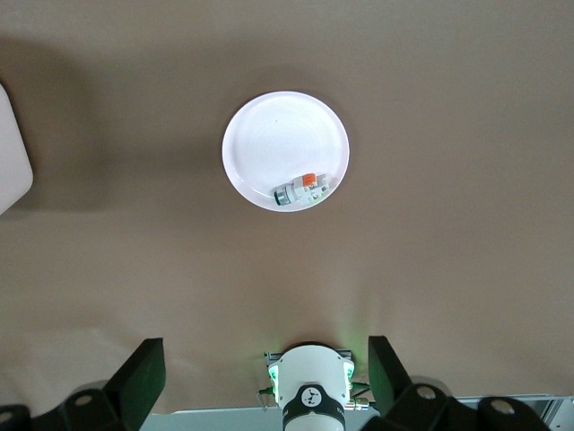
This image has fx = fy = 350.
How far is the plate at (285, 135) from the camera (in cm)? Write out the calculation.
True span ~ 18.4 cm
Opposite edges: (222, 151), (348, 151)
Apparent span = 348 - 222 = 126 px
Depth = focal length * true span / apparent span = 350 * 18.4 / 126 = 51.1 cm
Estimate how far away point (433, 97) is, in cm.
48.0
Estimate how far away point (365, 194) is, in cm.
55.9
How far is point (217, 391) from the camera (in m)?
0.832
